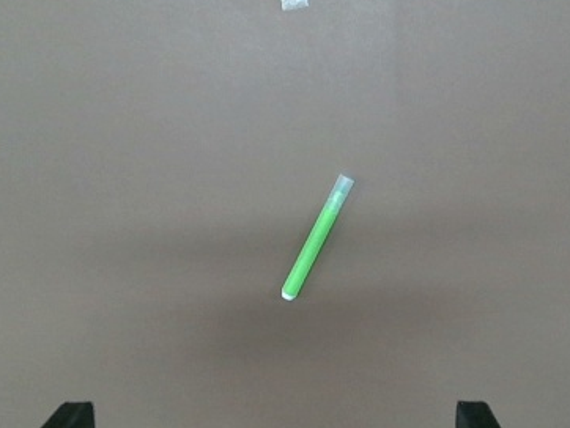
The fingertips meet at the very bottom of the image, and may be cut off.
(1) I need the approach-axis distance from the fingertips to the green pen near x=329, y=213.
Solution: 41.3 centimetres
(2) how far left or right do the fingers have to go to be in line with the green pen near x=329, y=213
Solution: Right: 2.3 centimetres
